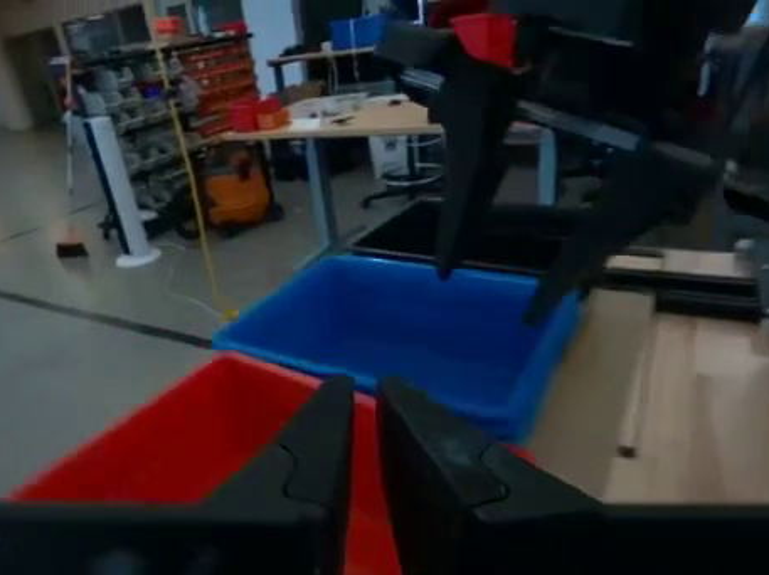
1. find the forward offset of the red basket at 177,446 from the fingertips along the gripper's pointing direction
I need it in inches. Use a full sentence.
Only counting the approach direction, the red basket at 177,446 is forward of the fingertip plane by 4.3 in.
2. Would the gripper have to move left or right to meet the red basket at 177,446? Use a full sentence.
Measured against the claw, the red basket at 177,446 lies left.
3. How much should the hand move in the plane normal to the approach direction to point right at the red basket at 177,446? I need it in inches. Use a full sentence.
In the tool frame, pointing the fingers straight at the red basket at 177,446 calls for a shift of 3.0 in left and 3.4 in down.
